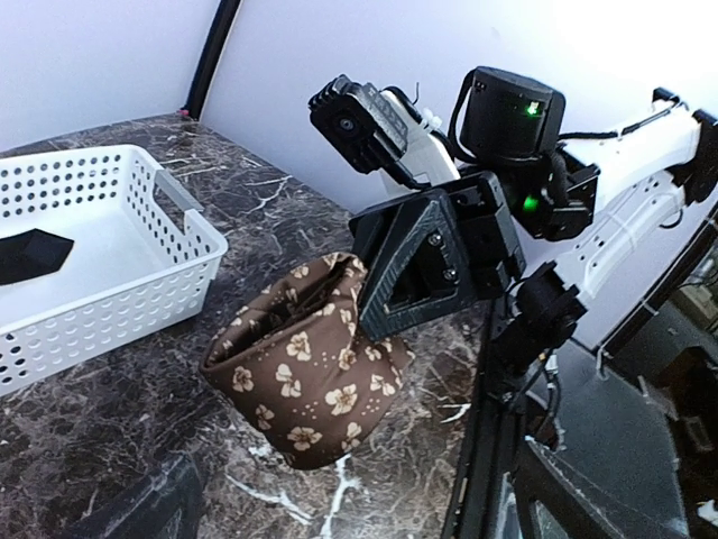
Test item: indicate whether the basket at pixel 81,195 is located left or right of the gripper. Left.
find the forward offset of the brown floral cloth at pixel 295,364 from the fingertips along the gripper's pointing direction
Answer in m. 0.042 meters.
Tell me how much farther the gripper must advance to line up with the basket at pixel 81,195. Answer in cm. 29.1 centimeters.
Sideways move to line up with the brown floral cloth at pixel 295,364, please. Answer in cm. Left by 2.1 centimeters.
